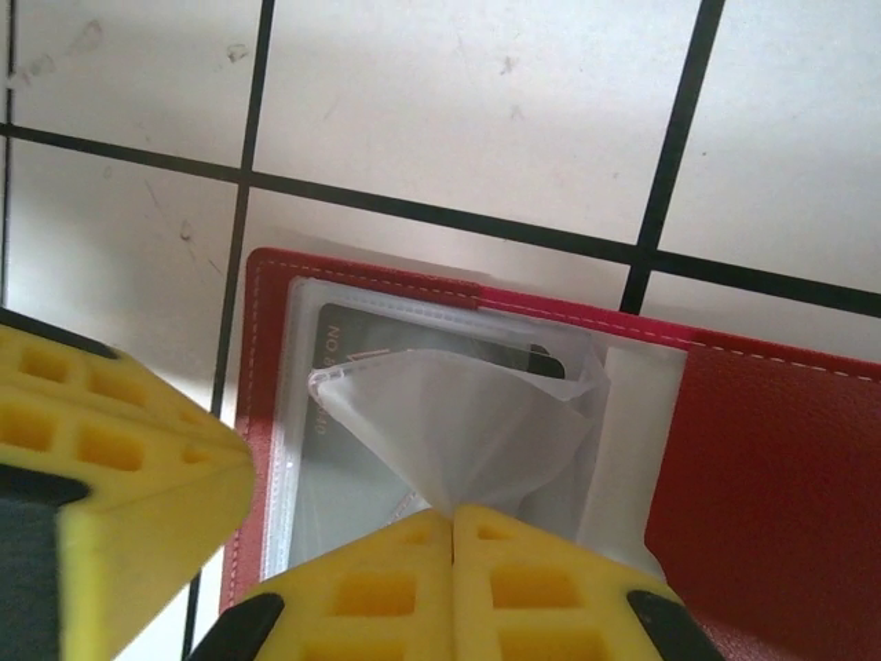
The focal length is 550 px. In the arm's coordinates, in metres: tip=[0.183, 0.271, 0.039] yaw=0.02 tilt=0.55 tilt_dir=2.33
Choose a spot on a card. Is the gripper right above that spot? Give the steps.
Card: pixel (358, 338)
Going straight down, the gripper lands at: (482, 504)
Gap right in the picture ≈ -0.032 m
Gap up in the picture ≈ 0.033 m
Picture right, in the arm's axes = (cos(yaw), sin(yaw)) = (cos(0.02), sin(0.02)) = (1.000, 0.020)
Picture up, in the arm's axes = (-sin(yaw), cos(yaw)) = (-0.020, 1.000)
Move = gap right × picture right + gap up × picture up = -0.032 × (1.000, 0.020) + 0.033 × (-0.020, 1.000) = (-0.033, 0.032) m
Target = tip + move = (0.183, 0.271) + (-0.033, 0.032) = (0.150, 0.303) m
Distance to move = √((-0.033)² + 0.032²) = 0.046 m
Lined up (within 0.02 m)? 0.046 ≥ 0.02, so no
